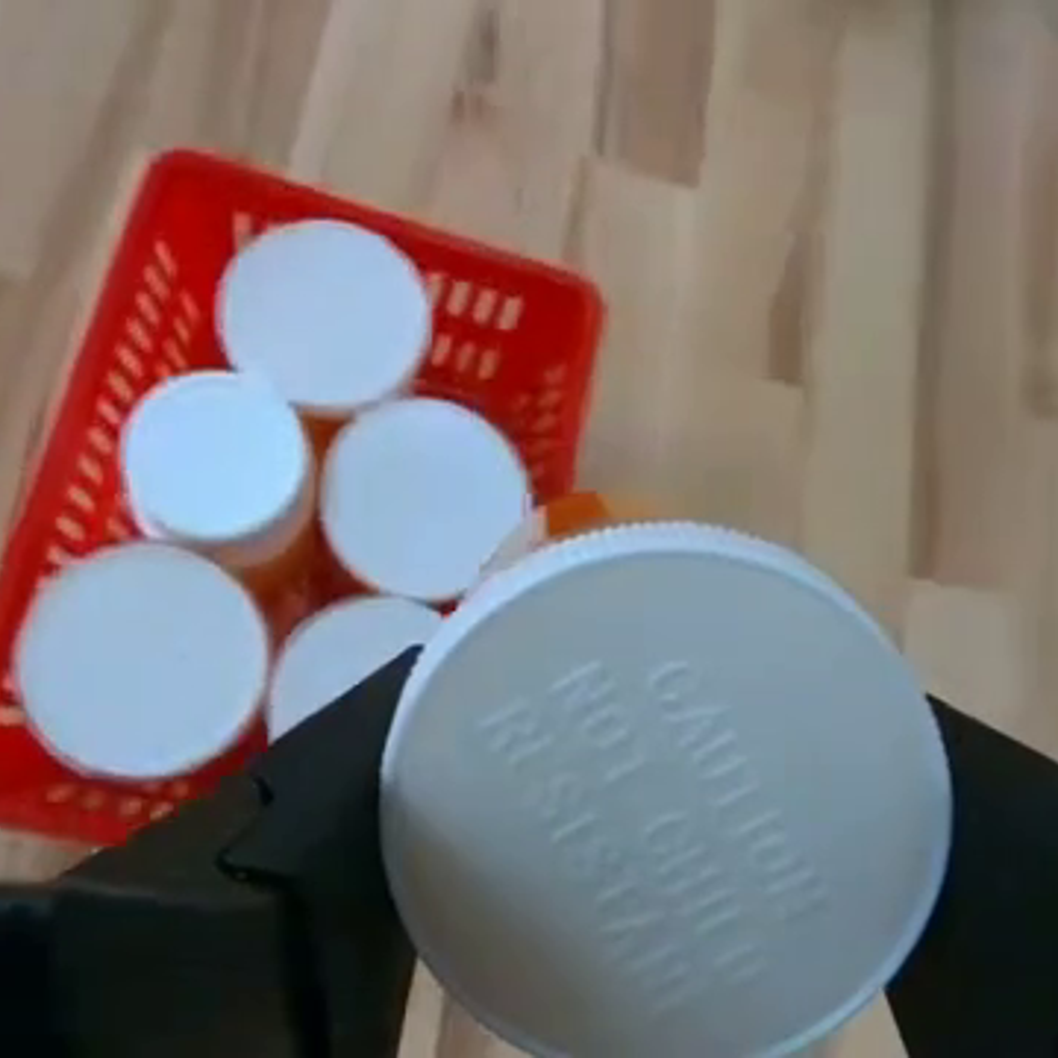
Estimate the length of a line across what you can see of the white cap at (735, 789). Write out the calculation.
Physical size ≈ 4.5 cm
Edges: (383, 785), (950, 793)
Apparent size = sqrt((950 - 383)^2 + (793 - 785)^2) = 567 px
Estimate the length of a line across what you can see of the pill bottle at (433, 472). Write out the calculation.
Physical size ≈ 4.6 cm
Edges: (353, 577), (478, 414)
Apparent size = sqrt((478 - 353)^2 + (577 - 414)^2) = 205 px
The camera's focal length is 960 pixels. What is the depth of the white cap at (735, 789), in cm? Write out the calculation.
Distance = focal length * physical size / apparent size = 960 * 4.5 / 567 = 7.6 cm
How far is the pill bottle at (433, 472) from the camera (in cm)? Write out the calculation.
Distance = focal length * physical size / apparent size = 960 * 4.6 / 205 = 21.5 cm
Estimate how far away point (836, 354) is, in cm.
32.8
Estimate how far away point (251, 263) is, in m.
0.206
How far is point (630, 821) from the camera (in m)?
0.075
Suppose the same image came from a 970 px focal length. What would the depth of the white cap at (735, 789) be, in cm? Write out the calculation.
Distance = focal length * physical size / apparent size = 970 * 4.5 / 567 = 7.7 cm
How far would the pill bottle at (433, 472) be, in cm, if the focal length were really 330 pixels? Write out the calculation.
Distance = focal length * physical size / apparent size = 330 * 4.6 / 205 = 7.4 cm
